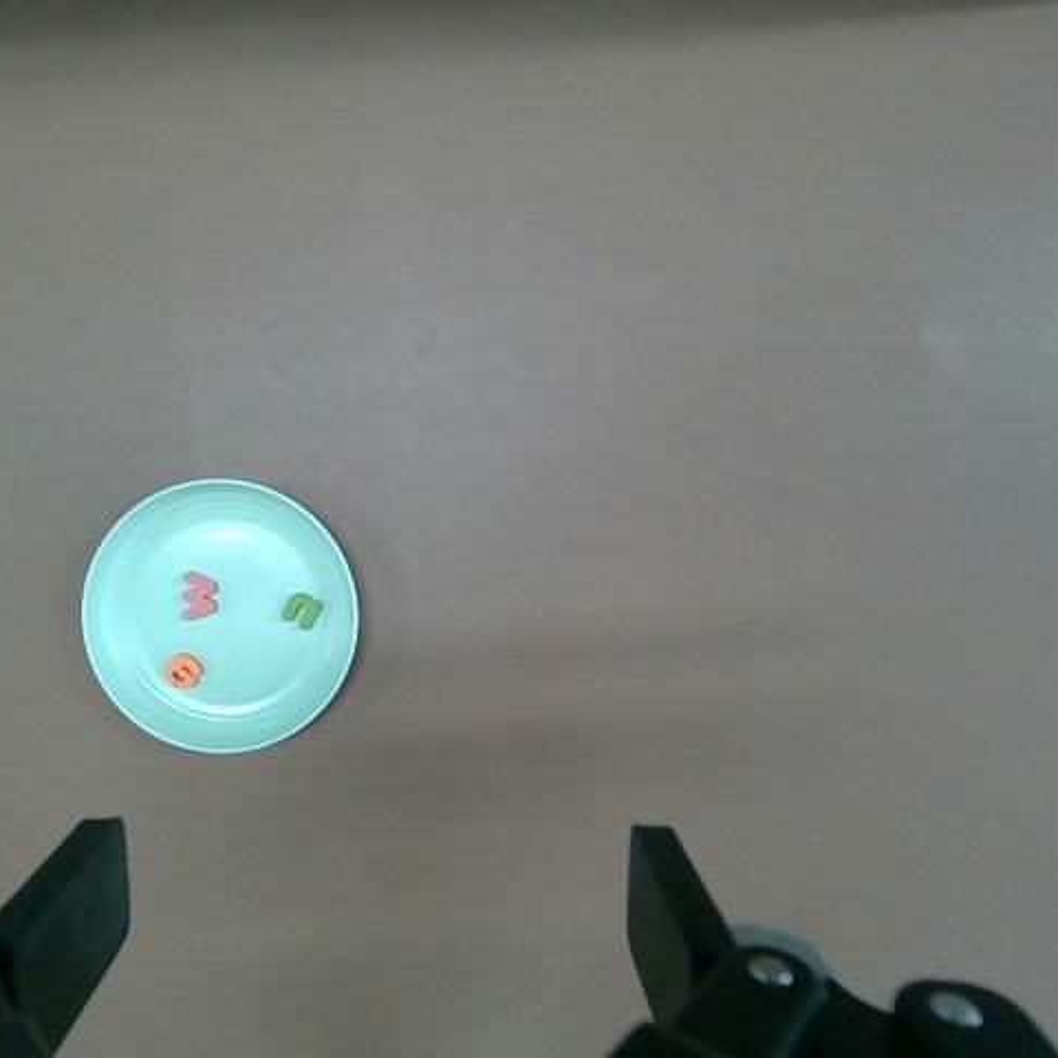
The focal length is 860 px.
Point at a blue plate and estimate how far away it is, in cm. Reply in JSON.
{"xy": [219, 585], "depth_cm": 63.3}
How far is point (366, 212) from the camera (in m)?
0.622
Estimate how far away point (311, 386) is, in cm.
63.0
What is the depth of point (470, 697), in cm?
64.0
